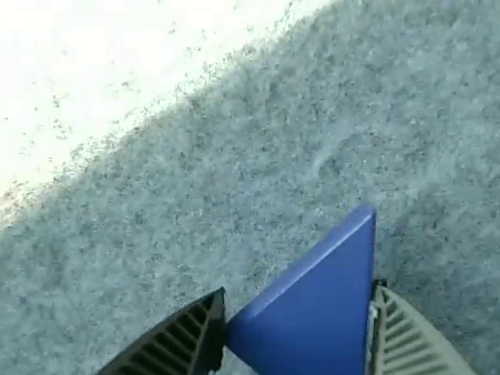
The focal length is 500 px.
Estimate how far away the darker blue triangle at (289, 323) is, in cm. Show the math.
Real size ≈ 3.4 cm
Edges: (231, 319), (366, 329)
Size in pixels = √((366 − 231)² + (329 − 319)²) = 135 px
Depth = focal length × real size ÷ size in pixels = 500 × 3.4 ÷ 135 = 12.6 cm
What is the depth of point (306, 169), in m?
0.148
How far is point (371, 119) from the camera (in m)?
0.142
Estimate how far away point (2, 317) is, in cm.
17.4
